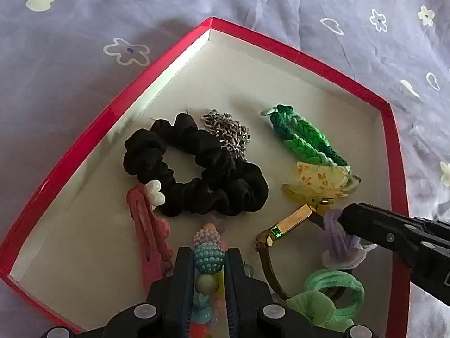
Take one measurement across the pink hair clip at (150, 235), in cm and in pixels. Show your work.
Physical span ≈ 1.6 cm
Edge pixels: (137, 238), (169, 232)
Span in pixels = √((169 - 137)² + (238 - 232)²) = 33 px
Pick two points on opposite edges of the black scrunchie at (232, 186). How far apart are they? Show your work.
Physical span ≈ 7.4 cm
Edge pixels: (134, 132), (240, 212)
Span in pixels = √((240 - 134)² + (212 - 132)²) = 133 px
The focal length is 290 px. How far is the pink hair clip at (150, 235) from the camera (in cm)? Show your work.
Depth = focal length · physical span / span in pixels = 290 · 1.6 / 33 = 14.1 cm
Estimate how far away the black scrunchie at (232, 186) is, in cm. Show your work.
Depth = focal length · physical span / span in pixels = 290 · 7.4 / 133 = 16.1 cm
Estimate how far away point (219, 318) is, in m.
0.13
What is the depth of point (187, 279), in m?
0.10
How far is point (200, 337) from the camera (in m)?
0.11
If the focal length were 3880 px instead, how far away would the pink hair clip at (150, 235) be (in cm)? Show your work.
Depth = focal length · physical span / span in pixels = 3880 · 1.6 / 33 = 188.1 cm
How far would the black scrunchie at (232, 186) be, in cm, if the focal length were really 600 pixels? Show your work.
Depth = focal length · physical span / span in pixels = 600 · 7.4 / 133 = 33.4 cm
